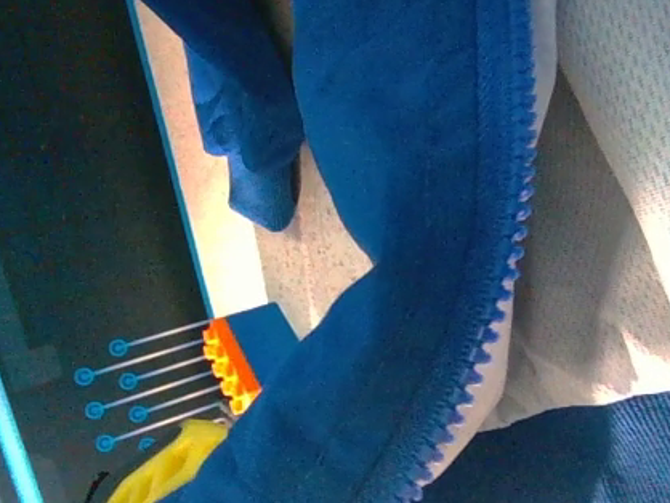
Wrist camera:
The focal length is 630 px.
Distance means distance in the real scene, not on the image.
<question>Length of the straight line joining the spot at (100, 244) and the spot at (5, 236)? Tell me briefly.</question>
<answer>Best guess: 3.2 in.</answer>
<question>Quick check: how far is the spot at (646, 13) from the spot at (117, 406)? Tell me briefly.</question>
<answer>Somewhere around 24.4 in.</answer>
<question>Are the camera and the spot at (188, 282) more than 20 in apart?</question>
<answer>yes</answer>
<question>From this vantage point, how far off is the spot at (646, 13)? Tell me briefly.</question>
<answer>It's 5.0 in away.</answer>
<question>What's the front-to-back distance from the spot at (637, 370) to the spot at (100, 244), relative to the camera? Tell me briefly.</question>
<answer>My estimate is 18.5 in.</answer>
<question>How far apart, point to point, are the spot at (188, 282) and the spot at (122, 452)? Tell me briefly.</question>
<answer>That's roughly 7.4 in.</answer>
